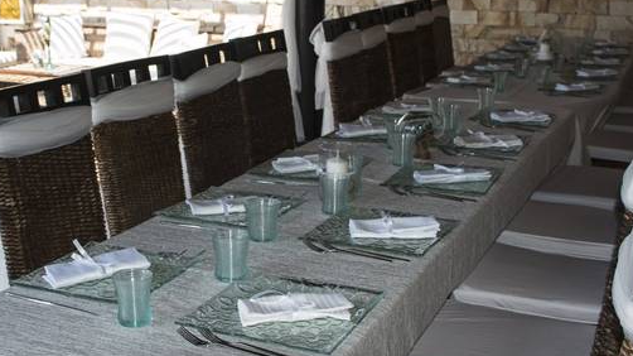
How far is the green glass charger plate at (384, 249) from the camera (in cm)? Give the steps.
Edges: (302, 237), (455, 222)
Actual span ≈ 36.4 cm
Apparent span = √((455 − 302)² + (237 − 222)²) = 154 px
Focal length ≈ 980 px
Depth = focal length × actual span ÷ apparent span = 980 × 36.4 ÷ 154 = 231.6 cm
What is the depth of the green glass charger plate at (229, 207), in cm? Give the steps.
Edges: (160, 211), (295, 209)
Actual span ≈ 34.8 cm
Apparent span = √((295 − 160)² + (211 − 209)²) = 135 px
Depth = focal length × actual span ÷ apparent span = 980 × 34.8 ÷ 135 = 252.6 cm
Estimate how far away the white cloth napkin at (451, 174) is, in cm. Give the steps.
Edges: (411, 174), (492, 174)
Actual span ≈ 23.4 cm
Apparent span = 492 − 411 = 81 px
Depth = focal length × actual span ÷ apparent span = 980 × 23.4 ÷ 81 = 283.1 cm
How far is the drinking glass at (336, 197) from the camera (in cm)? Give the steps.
Edges: (336, 173), (336, 215)
Actual span ≈ 10.9 cm
Apparent span = 215 − 173 = 42 px
Depth = focal length × actual span ÷ apparent span = 980 × 10.9 ÷ 42 = 254.3 cm
